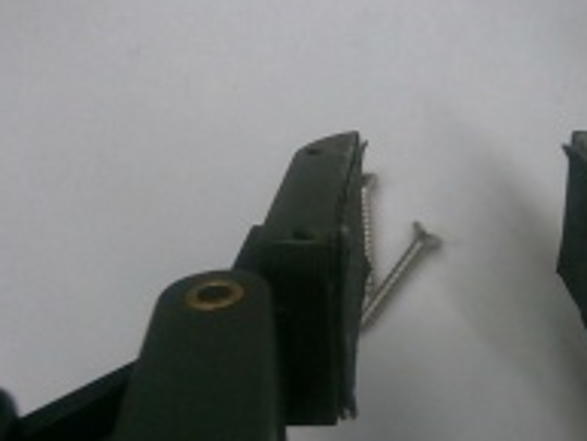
Query: For this image, determine the depth of point (x=266, y=144).
[a] 2.1 inches
[b] 5.9 inches
[c] 3.5 inches
Result: b
Query: For this image, determine the depth of point (x=494, y=439).
[a] 2.2 inches
[b] 4.4 inches
[c] 17.2 inches
[d] 8.7 inches
Result: b
Query: For this image, determine the depth of point (x=530, y=317).
[a] 4.5 inches
[b] 6.6 inches
Result: a
Query: For this image, determine the depth of point (x=339, y=247).
[a] 9.2 inches
[b] 6.4 inches
[c] 4.5 inches
[d] 3.1 inches
Result: d
Query: For this image, determine the depth of point (x=296, y=247).
[a] 3.1 inches
[b] 6.3 inches
[c] 13.0 inches
[d] 26.7 inches
Result: a
Query: For this image, determine the depth of point (x=156, y=235).
[a] 11.5 inches
[b] 6.0 inches
[c] 3.1 inches
Result: b
Query: the camera and point (x=515, y=345) less than 3 inches apart?
[a] No
[b] Yes
Result: a
